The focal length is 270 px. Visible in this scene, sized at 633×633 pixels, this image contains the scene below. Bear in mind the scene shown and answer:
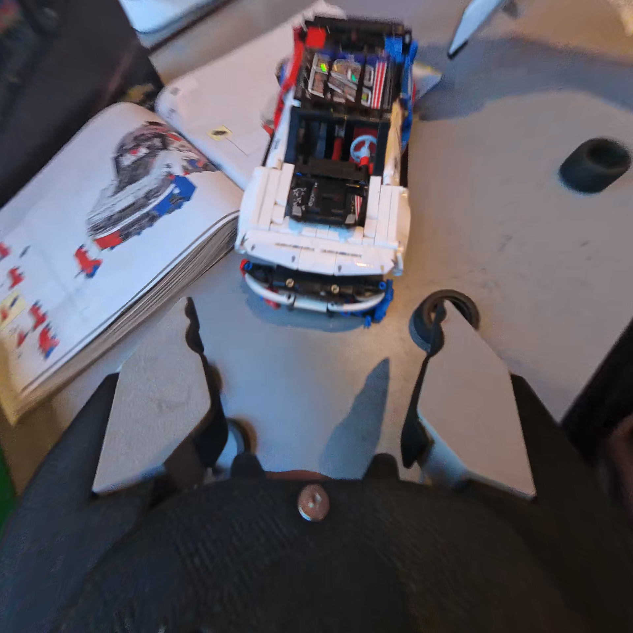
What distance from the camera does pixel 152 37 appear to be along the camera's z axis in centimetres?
35.1

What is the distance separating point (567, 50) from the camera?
0.30m

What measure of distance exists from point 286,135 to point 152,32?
339mm

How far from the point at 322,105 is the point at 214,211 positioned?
11.6 cm

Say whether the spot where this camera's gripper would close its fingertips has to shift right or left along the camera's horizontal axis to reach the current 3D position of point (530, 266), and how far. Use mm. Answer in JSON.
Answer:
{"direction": "right", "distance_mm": 185}

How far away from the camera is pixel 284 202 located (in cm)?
19.1

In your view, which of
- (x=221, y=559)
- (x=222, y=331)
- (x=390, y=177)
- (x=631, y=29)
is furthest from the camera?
(x=631, y=29)

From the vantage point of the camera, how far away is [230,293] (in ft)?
0.78

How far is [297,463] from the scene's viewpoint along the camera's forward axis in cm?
19.4

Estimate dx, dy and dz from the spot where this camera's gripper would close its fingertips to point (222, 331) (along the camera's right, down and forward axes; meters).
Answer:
(-0.080, 0.028, 0.074)

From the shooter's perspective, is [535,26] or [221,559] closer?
[221,559]

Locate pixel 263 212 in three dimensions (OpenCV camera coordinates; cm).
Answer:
(-3.7, -7.2, 18.5)

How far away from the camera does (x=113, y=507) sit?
0.173ft

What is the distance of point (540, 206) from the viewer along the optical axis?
0.25 meters

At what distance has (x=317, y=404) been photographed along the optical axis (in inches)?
8.09

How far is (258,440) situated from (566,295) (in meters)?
0.28

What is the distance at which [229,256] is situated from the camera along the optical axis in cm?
24.9

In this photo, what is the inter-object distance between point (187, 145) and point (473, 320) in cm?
30.6

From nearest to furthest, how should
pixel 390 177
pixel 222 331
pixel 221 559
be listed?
pixel 221 559 < pixel 390 177 < pixel 222 331

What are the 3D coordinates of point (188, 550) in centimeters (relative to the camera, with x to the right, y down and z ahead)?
(-2.1, 3.9, 4.4)

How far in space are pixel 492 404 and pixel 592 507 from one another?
2.5 centimetres

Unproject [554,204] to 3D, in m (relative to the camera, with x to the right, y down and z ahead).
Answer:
(0.221, -0.104, 0.247)

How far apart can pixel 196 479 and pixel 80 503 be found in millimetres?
22

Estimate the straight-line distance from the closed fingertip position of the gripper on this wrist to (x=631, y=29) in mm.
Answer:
507

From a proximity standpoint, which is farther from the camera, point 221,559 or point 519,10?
point 519,10

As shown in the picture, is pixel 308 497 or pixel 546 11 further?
pixel 546 11

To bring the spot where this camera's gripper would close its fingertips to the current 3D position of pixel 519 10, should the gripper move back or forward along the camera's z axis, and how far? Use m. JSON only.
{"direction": "forward", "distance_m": 0.077}
